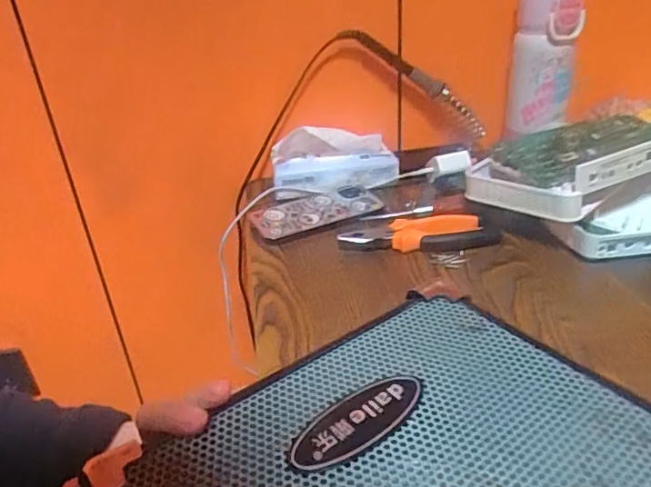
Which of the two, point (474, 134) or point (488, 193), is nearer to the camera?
point (488, 193)

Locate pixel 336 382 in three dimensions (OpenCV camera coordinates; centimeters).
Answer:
(0.5, 6.7, 26.1)

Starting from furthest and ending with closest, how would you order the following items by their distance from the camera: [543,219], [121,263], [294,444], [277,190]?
[121,263]
[277,190]
[543,219]
[294,444]

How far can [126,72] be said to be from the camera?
1.994 feet

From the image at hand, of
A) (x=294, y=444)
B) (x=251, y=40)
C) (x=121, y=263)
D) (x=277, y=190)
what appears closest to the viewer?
(x=294, y=444)

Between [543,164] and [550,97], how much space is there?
13.1cm

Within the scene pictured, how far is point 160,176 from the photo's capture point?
0.742 m

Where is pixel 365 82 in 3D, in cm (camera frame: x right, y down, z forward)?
(5.0, -20.4, 68.4)

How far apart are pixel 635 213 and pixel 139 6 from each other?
490 mm

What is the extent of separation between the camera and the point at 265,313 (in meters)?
0.464

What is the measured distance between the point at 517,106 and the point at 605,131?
0.394 ft

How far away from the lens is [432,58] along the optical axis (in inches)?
24.77

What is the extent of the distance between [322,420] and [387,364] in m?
0.048

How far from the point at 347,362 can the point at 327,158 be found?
396 mm

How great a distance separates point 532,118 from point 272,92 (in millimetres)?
303

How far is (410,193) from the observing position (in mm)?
649

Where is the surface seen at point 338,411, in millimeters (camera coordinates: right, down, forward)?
(6, 74, 240)

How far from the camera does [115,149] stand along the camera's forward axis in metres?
0.732

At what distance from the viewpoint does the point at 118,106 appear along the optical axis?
65.5cm

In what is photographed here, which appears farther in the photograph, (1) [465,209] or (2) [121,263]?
(2) [121,263]

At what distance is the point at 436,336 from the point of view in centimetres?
27.8

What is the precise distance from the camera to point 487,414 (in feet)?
0.774
